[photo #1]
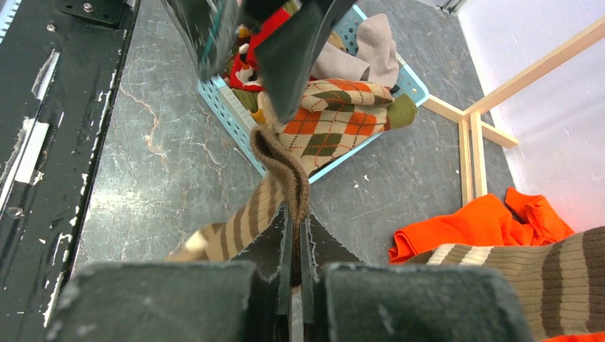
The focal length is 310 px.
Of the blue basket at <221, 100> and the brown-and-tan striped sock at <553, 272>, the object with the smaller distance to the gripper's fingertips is the brown-and-tan striped sock.
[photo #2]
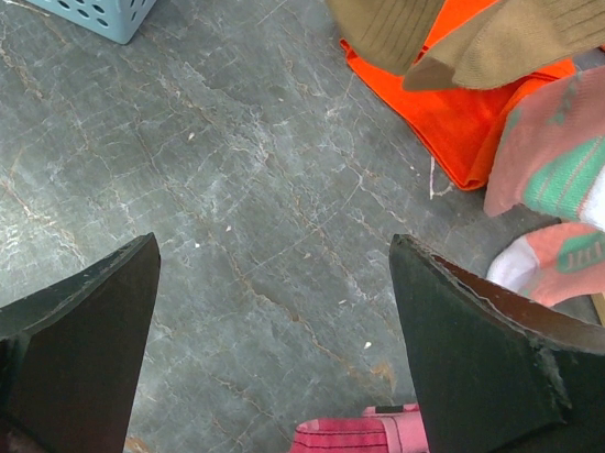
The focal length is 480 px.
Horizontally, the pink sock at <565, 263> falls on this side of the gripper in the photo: right
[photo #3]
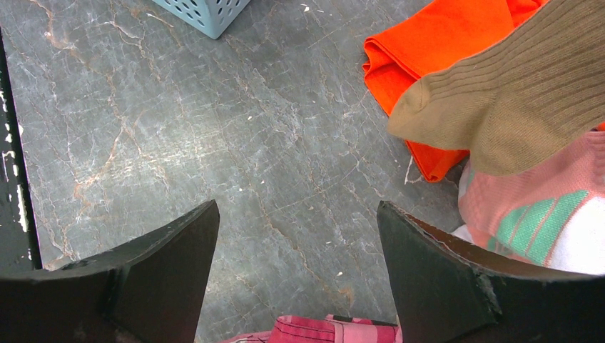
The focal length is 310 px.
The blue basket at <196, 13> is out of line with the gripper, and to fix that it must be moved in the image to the right.
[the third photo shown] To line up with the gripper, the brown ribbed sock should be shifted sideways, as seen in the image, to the left.
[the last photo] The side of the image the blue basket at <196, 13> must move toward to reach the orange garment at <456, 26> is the right.
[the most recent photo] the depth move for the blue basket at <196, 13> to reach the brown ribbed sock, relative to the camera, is closer
